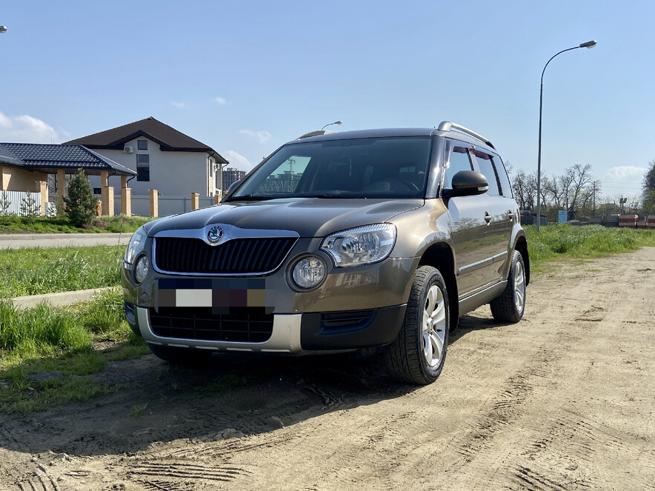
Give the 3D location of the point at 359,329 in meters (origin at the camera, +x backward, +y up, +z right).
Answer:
(-3.93, -0.50, 0.19)

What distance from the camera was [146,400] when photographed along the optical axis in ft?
13.9

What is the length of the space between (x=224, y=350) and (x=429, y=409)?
1283 millimetres

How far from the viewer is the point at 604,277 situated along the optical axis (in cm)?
1288

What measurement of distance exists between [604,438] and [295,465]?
1653 mm

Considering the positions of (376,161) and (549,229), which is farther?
(549,229)

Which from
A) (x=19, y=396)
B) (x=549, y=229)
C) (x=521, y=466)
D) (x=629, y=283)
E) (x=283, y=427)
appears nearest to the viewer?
(x=521, y=466)

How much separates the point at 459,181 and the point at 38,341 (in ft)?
12.1

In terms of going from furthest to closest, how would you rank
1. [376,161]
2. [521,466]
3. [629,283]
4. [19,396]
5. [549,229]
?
[549,229] → [629,283] → [376,161] → [19,396] → [521,466]

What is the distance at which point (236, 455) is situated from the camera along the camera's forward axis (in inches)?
128

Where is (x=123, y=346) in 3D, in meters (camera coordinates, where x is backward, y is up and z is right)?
(-5.82, -0.88, -1.75)

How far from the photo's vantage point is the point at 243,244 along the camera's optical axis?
402 cm

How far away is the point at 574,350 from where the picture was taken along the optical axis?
5.73m

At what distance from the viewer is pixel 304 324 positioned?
385 cm

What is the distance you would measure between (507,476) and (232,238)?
2.06 metres

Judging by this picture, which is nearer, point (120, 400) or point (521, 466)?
point (521, 466)

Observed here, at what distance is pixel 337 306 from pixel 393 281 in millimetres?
408

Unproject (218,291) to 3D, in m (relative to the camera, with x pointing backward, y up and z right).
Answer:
(-3.94, -0.27, -0.63)

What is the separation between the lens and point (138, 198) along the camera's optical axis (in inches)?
2014

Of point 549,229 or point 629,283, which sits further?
point 549,229

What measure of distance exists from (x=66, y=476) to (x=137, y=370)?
1998mm

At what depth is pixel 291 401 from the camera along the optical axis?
415 centimetres

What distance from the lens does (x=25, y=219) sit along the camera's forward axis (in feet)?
108
